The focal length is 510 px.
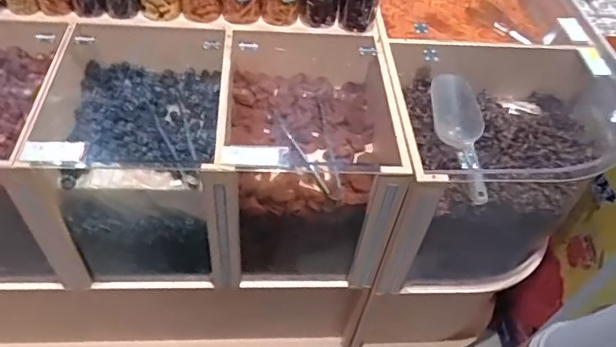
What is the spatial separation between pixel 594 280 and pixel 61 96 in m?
1.279

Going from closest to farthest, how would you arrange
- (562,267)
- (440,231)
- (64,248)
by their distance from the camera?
(64,248) < (440,231) < (562,267)

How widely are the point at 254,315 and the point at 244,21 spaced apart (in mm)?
828

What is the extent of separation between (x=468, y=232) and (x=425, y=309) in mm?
449

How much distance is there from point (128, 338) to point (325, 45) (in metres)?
1.007

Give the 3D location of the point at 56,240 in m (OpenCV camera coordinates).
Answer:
(-0.498, 0.132, 1.015)

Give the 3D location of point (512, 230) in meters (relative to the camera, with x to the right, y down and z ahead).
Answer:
(0.486, 0.135, 1.221)

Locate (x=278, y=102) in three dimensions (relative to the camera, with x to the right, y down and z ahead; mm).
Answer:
(-66, -160, 1151)

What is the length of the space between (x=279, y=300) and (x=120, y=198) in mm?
614

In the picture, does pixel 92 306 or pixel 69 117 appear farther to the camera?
pixel 92 306

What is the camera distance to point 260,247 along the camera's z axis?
3.764ft

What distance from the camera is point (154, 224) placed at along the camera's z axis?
1046mm

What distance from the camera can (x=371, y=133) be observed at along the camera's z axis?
110.0 centimetres

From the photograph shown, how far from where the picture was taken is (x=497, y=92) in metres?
1.271

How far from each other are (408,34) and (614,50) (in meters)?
0.482

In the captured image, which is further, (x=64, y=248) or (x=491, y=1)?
(x=491, y=1)

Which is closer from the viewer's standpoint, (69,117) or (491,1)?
(69,117)

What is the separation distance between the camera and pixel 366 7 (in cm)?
113.7

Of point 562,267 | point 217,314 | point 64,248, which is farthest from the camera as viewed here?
point 217,314

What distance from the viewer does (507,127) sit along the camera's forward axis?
1.127m

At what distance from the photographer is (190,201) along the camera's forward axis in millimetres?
1017

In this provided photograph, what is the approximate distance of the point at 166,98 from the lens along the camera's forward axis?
118.1cm

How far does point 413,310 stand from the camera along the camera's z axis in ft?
5.016
